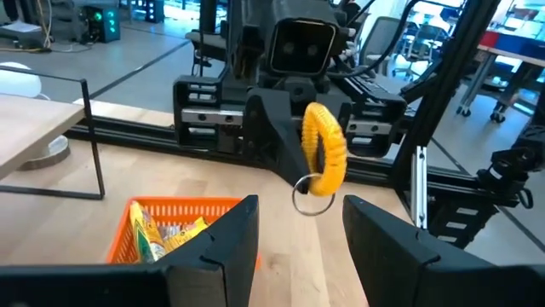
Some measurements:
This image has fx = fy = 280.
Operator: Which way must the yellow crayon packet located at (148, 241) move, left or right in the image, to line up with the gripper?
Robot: Right
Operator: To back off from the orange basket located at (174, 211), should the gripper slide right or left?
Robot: Right
